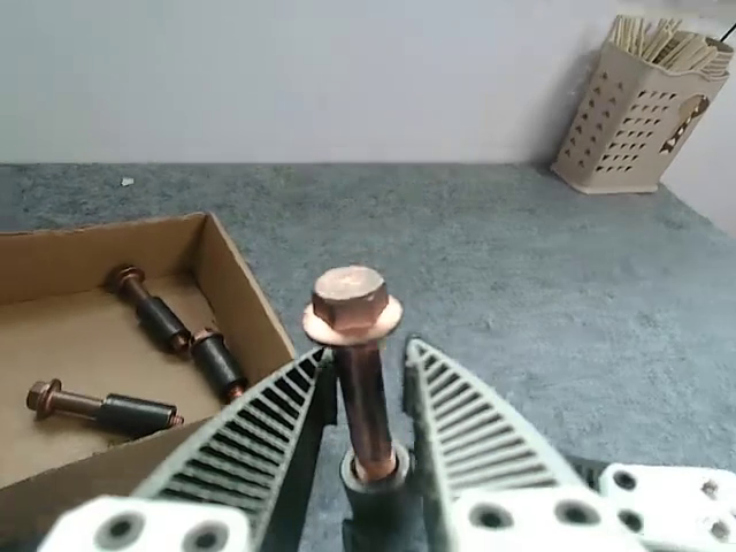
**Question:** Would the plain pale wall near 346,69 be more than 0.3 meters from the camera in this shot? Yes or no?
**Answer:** yes

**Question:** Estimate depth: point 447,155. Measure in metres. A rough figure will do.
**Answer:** about 0.60 meters

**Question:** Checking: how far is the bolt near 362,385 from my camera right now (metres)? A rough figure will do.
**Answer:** about 0.11 meters

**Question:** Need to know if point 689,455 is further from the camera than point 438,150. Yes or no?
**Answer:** no

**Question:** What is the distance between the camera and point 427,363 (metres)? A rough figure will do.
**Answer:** about 0.11 meters

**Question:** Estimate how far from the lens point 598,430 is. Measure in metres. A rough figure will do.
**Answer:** about 0.35 meters

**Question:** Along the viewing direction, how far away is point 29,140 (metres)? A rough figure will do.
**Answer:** about 0.42 meters

